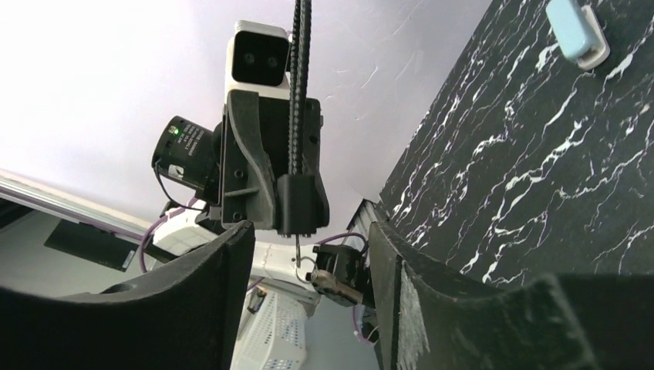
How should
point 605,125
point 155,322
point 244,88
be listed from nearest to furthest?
1. point 155,322
2. point 244,88
3. point 605,125

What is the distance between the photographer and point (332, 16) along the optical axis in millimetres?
696

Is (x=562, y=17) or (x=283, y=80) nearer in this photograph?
(x=283, y=80)

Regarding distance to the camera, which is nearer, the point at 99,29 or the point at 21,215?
the point at 99,29

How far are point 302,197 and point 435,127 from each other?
57.3cm

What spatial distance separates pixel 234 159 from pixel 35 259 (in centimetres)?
376.3

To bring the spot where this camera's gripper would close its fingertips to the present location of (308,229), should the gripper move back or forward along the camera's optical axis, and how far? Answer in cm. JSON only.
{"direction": "forward", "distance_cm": 1.9}

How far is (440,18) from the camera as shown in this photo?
71.4 centimetres

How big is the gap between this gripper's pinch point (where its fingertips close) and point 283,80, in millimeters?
170

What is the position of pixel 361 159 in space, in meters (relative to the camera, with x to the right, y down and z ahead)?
(0.082, -0.069, 0.814)

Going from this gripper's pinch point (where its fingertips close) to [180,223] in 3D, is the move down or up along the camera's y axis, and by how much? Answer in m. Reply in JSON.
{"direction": "down", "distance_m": 0.032}

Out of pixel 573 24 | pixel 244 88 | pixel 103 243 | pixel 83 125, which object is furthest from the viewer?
pixel 103 243

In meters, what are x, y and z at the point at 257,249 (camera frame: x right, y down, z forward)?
(-0.114, 0.099, 0.546)

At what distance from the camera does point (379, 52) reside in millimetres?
729

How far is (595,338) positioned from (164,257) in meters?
0.58

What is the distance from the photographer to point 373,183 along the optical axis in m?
0.84

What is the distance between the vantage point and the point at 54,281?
2.88 metres

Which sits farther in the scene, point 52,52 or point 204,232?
point 52,52

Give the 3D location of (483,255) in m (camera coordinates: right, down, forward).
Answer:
(0.197, 0.085, 0.419)

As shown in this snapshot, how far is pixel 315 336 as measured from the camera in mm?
805

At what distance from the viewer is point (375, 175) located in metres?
0.83

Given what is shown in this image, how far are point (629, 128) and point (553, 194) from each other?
0.09m

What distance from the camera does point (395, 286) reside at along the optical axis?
9.5 cm

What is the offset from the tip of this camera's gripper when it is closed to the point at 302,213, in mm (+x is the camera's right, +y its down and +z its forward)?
(-5, -5, 18)

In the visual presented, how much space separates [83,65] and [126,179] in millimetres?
253

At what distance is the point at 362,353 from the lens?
0.58m

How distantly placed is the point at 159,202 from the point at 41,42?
0.39 meters
